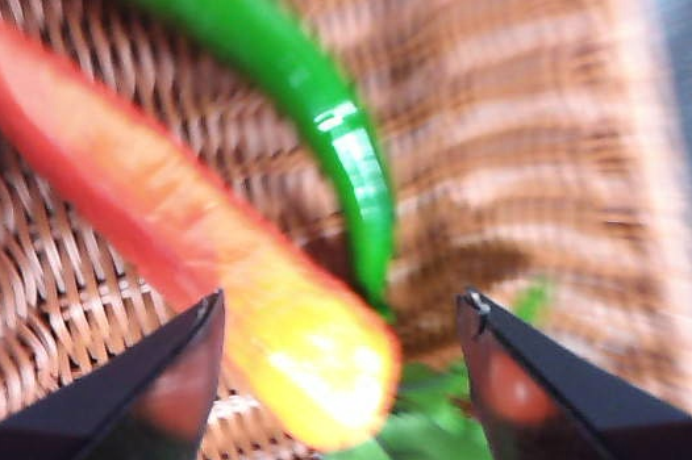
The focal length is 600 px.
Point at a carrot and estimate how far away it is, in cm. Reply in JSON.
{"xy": [162, 201], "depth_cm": 14.5}
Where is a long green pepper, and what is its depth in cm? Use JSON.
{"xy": [267, 55], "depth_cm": 15.5}
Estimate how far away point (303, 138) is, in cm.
16.7
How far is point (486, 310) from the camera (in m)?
0.106
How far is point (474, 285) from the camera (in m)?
0.202
